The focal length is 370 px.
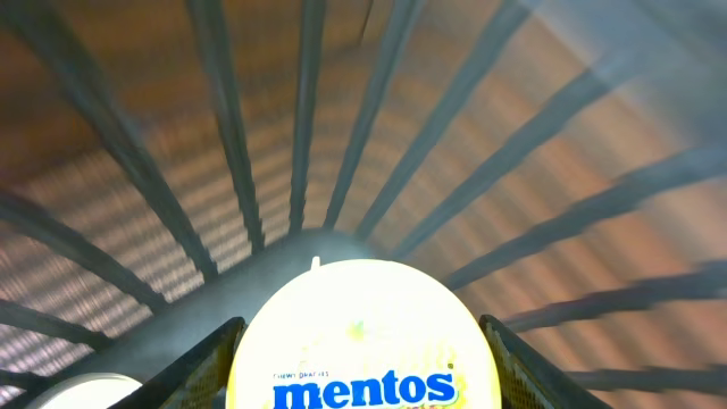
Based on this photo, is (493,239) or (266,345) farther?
(493,239)

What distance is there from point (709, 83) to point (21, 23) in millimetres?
163

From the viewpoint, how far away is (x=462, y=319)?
0.248ft

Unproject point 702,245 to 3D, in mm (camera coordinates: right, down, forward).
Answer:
(105, 13, 113)

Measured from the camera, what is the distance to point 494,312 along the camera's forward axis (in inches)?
8.18

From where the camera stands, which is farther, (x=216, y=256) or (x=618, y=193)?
(x=216, y=256)

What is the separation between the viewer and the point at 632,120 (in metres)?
0.111

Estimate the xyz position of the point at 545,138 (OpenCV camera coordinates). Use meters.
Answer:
(0.067, -0.025, 0.136)

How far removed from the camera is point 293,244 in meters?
0.287

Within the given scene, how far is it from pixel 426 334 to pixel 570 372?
153 millimetres

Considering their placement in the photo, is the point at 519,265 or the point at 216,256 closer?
the point at 519,265

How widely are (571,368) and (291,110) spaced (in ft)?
0.599

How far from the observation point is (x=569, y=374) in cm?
18.3

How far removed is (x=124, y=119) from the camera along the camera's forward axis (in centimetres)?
11.3

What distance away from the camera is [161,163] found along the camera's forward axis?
0.138 meters

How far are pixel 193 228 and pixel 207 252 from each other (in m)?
0.037

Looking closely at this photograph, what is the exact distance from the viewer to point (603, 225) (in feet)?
0.442

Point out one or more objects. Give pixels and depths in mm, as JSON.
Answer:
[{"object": "pale yellow container", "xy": [362, 340], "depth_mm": 70}]
